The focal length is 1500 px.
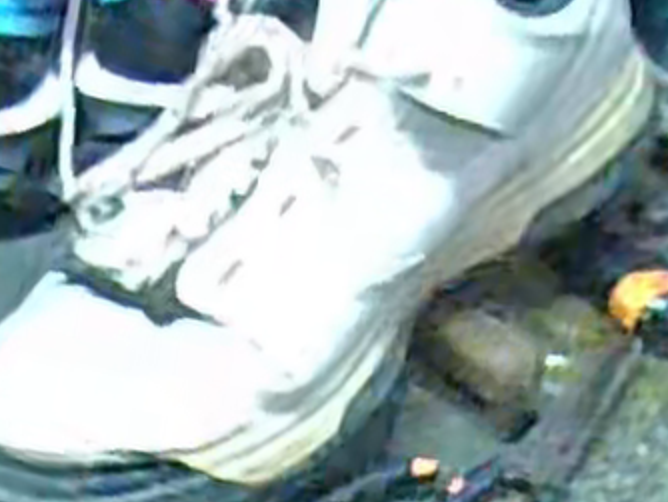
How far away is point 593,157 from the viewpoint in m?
0.555

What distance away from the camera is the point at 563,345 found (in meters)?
0.555

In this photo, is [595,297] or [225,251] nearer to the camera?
[225,251]

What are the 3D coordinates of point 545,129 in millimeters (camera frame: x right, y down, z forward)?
(71, -41, 515)

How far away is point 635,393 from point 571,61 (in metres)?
0.123

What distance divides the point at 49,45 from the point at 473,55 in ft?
0.644

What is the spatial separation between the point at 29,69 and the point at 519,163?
0.674 ft

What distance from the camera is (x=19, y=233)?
0.611 meters

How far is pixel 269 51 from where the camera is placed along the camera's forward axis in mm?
483

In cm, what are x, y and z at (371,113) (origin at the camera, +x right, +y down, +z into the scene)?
(1.1, -4.2, 46.5)

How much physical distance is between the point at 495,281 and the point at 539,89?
0.248ft

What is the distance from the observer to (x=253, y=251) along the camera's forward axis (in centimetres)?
45.3

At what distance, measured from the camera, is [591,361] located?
0.550 m

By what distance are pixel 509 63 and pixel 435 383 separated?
0.113 m

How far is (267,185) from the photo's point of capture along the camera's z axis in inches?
18.09

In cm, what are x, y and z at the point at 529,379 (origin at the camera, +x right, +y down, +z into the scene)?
(6.8, 4.5, 52.5)

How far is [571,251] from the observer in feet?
1.888

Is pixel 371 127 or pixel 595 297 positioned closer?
pixel 371 127

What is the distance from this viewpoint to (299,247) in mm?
458

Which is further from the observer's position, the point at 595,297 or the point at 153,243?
the point at 595,297

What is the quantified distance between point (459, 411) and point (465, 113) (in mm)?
108
